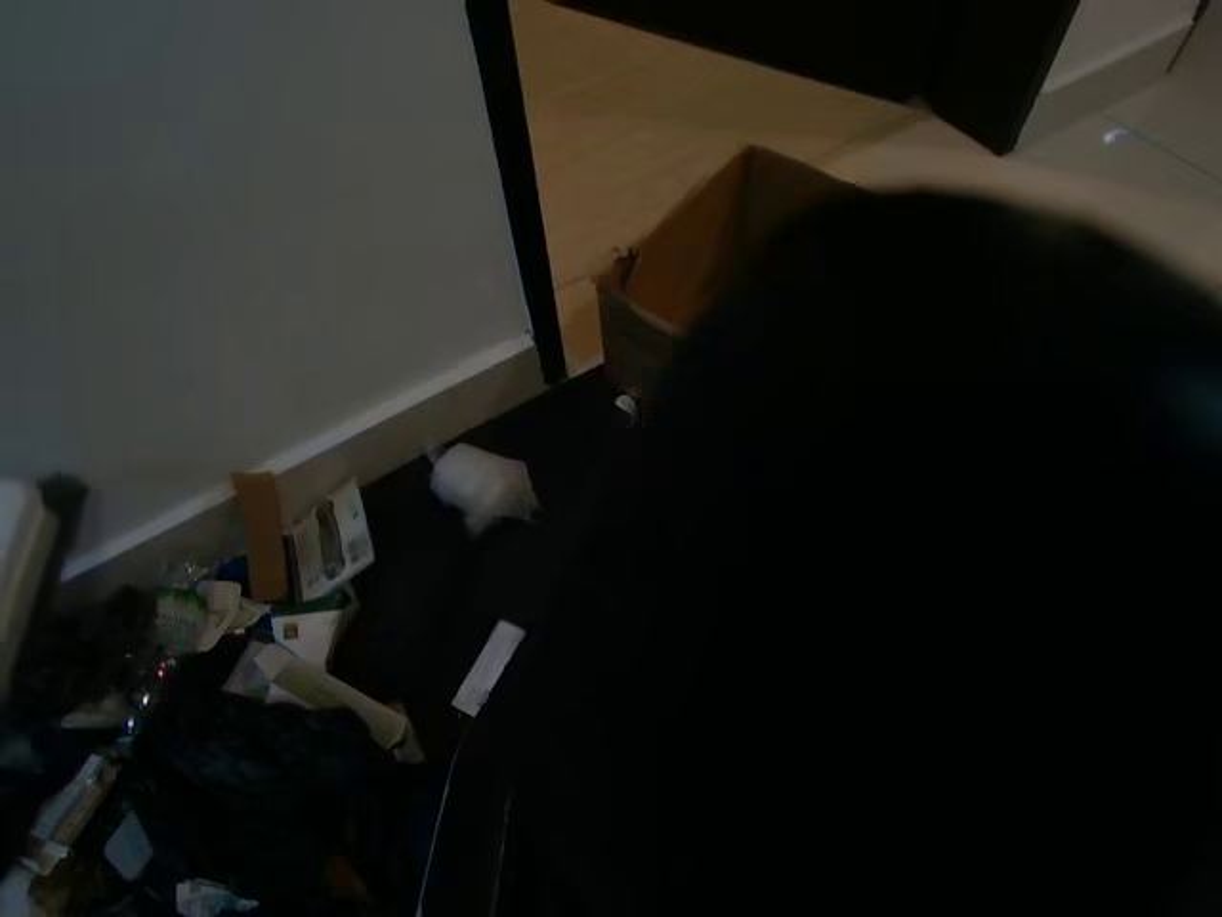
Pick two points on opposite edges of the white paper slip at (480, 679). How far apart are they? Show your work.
Actual size ≈ 9.0 cm
Edges: (462, 711), (513, 626)
Size in the image = √((513 − 462)² + (711 − 626)²) = 99 px
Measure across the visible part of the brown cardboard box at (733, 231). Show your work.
Actual size ≈ 32.5 cm
Edges: (604, 352), (804, 166)
Size in the image = √((804 − 604)² + (352 − 166)²) = 273 px
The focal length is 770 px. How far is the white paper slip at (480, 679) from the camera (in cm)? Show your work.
Distance = focal length × actual size / size in the image = 770 × 9.0 / 99 = 70.0 cm
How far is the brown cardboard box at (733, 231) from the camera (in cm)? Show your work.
Distance = focal length × actual size / size in the image = 770 × 32.5 / 273 = 91.7 cm
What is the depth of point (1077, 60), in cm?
120.5
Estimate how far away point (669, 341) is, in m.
0.735
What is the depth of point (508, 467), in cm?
78.9
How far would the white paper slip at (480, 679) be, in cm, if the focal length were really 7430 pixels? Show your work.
Distance = focal length × actual size / size in the image = 7430 × 9.0 / 99 = 675.5 cm
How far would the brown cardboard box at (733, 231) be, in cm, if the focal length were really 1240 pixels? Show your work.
Distance = focal length × actual size / size in the image = 1240 × 32.5 / 273 = 147.6 cm
